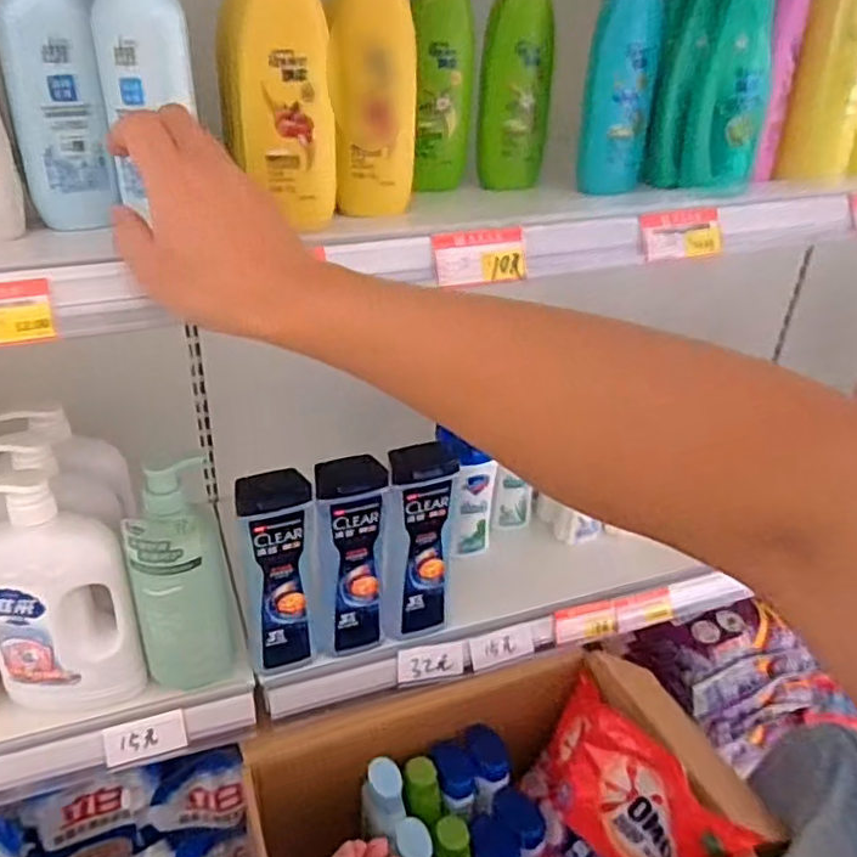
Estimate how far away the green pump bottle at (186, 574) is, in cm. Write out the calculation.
Edges: (157, 467), (201, 687)
Actual span ≈ 19.7 cm
Apparent span = sqrt((201 - 157)^2 + (687 - 467)^2) = 224 px
Focal length ≈ 710 px
Depth = focal length * actual span / apparent span = 710 * 19.7 / 224 = 62.4 cm
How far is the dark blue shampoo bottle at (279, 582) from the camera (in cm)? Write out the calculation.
Edges: (271, 471), (274, 671)
Actual span ≈ 18.3 cm
Apparent span = sqrt((274 - 271)^2 + (671 - 471)^2) = 200 px
Depth = focal length * actual span / apparent span = 710 * 18.3 / 200 = 65.0 cm
